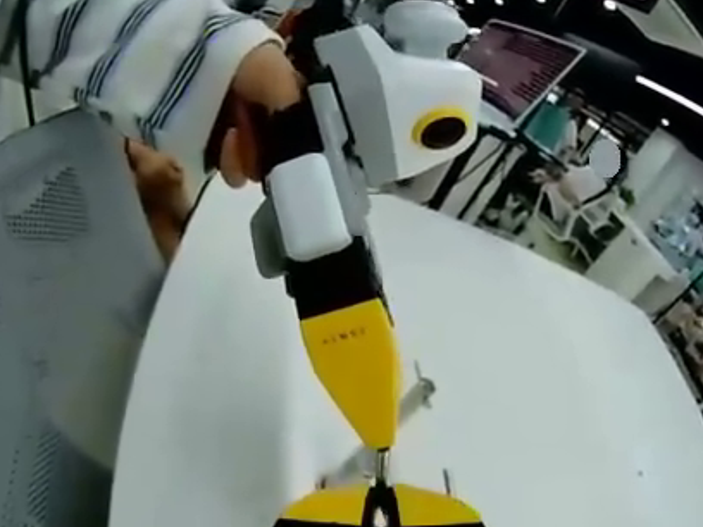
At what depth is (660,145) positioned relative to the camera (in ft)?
12.95

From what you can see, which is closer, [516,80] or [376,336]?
[376,336]

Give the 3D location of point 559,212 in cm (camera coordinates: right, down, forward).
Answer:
(136.9, -39.0, 215.6)

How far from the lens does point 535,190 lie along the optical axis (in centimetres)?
224.6

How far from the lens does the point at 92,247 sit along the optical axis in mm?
212

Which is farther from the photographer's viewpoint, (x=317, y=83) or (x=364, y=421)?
(x=317, y=83)

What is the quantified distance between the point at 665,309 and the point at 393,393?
416.6 cm

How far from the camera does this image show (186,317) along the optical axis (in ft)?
0.88

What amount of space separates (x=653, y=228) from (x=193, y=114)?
5.76 m

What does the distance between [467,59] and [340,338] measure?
2.957 feet

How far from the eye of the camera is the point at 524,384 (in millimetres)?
364

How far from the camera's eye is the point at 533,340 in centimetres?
44.1

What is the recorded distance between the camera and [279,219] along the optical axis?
0.11 meters

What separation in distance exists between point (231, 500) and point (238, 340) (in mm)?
126

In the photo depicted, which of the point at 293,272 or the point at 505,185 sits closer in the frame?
the point at 293,272

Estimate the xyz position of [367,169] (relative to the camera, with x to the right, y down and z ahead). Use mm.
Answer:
(8, -47, 177)

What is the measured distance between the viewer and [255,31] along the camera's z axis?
0.15 metres
